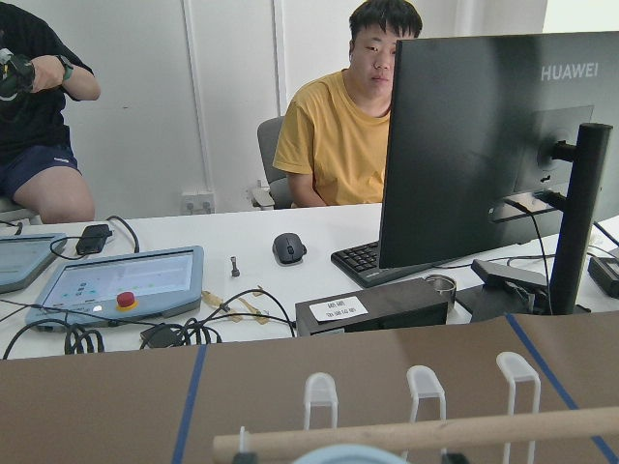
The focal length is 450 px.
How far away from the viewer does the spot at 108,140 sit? Its depth is about 235.3 cm.
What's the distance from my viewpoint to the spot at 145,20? Its depth is about 214.1 cm.
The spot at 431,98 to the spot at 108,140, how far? Close to 218.8 cm.
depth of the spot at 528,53 Maybe 58.0 cm.
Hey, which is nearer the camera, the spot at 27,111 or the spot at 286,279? Should be the spot at 286,279.
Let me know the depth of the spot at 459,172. 62.2 cm, roughly.
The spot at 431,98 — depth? Roughly 55.8 cm.
